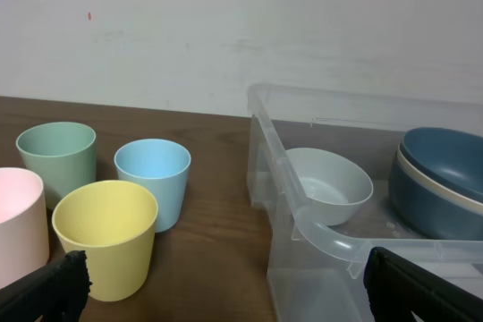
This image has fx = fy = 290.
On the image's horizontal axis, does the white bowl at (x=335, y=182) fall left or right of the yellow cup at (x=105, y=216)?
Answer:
Right.
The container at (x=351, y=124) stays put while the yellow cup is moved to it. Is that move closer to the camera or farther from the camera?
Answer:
Farther.
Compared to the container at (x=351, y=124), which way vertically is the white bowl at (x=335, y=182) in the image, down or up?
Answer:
Down.
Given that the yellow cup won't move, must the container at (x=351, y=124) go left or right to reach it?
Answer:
Left.
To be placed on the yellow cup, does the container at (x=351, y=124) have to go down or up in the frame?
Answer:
Down.
